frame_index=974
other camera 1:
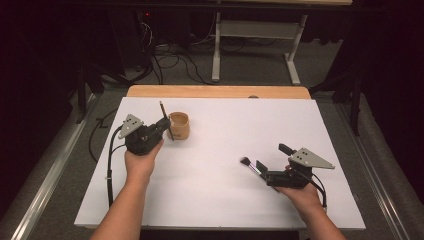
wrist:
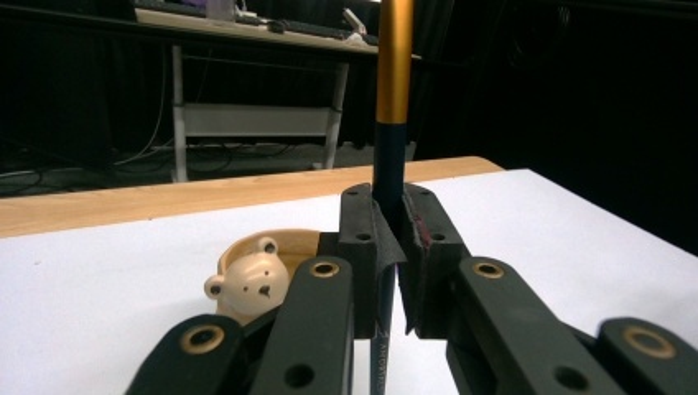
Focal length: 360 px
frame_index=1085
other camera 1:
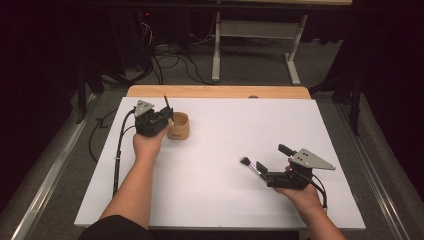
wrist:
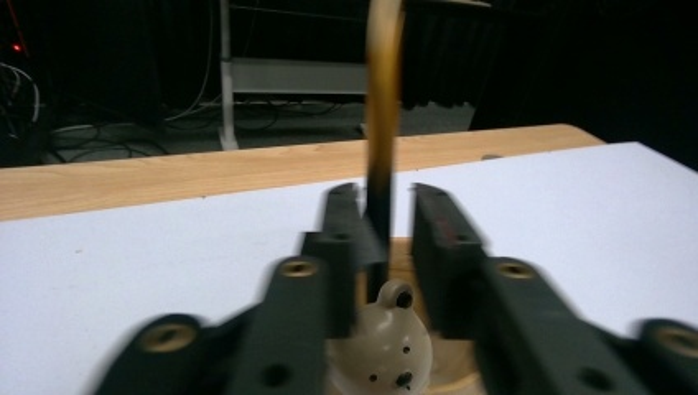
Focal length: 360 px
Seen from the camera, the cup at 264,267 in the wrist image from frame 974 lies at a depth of 15 cm.
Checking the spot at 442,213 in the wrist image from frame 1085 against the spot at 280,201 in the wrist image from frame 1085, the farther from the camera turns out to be the spot at 280,201 in the wrist image from frame 1085.
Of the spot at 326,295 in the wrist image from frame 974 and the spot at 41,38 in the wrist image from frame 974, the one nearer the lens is the spot at 326,295 in the wrist image from frame 974.
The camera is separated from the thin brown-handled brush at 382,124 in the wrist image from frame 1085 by 9 cm.
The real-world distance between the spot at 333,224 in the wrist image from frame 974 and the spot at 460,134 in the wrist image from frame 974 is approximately 128 cm.
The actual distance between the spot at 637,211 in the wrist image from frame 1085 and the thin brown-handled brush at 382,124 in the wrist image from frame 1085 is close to 40 cm.
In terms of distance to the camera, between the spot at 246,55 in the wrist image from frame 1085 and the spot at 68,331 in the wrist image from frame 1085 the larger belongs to the spot at 246,55 in the wrist image from frame 1085.
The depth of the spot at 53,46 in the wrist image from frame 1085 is 127 cm.
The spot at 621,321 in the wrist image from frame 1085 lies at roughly 24 cm from the camera.
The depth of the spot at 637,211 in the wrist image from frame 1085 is 37 cm.
